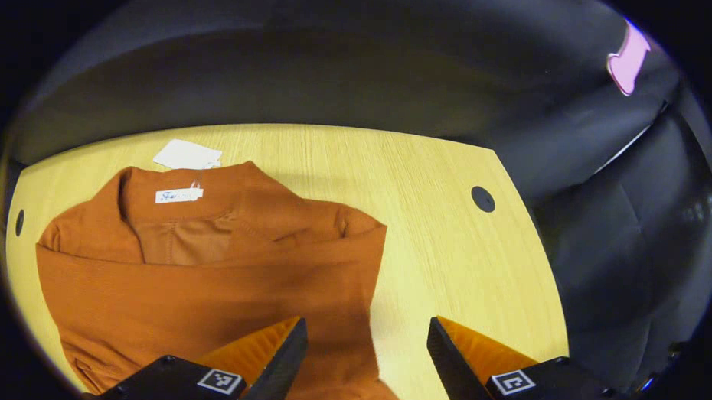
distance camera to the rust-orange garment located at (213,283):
18 cm
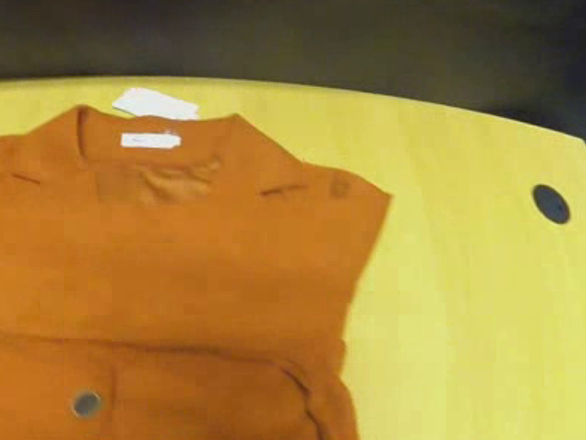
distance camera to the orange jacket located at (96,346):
31 cm
